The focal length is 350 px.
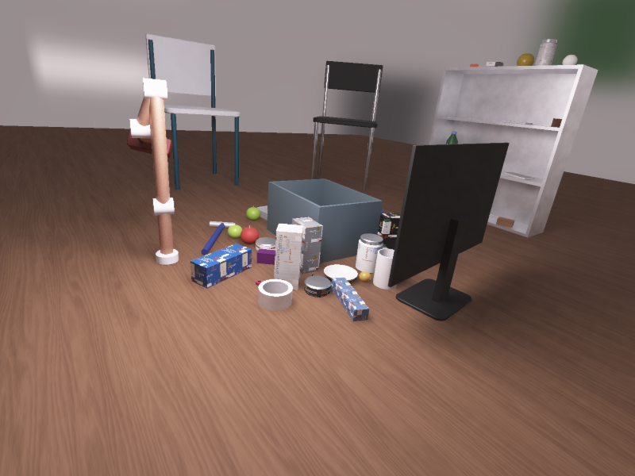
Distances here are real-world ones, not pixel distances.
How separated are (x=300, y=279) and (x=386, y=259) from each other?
294 mm

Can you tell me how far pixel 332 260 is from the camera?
134.2 cm

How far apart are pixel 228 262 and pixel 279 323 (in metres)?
0.299

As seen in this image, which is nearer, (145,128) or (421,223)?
(421,223)

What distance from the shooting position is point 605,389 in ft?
2.652

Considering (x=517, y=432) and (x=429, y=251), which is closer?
(x=517, y=432)

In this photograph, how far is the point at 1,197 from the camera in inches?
66.65

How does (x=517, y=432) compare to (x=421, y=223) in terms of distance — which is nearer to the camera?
(x=517, y=432)

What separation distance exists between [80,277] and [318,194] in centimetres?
100.6

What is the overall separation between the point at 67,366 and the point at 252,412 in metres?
0.407

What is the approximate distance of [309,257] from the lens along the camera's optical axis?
47.58 inches

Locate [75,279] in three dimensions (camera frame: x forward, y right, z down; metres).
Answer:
(1.058, -0.728, 0.126)

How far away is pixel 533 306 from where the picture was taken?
3.752ft

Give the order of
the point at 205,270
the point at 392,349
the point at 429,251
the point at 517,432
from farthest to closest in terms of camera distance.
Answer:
the point at 205,270 > the point at 429,251 > the point at 392,349 > the point at 517,432

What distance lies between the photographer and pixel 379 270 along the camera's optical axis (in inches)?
45.68

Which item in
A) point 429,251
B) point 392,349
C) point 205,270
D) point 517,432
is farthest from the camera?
point 205,270

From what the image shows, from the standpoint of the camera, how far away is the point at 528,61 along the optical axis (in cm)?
177.5

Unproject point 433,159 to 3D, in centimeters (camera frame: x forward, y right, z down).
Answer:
(83.8, 27.7, -18.8)

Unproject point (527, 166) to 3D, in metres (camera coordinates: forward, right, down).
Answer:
(1.939, 1.159, -0.397)

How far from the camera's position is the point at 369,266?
1249mm

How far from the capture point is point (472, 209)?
3.634 feet

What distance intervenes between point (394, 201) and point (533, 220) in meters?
0.788

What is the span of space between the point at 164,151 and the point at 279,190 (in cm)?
49.5
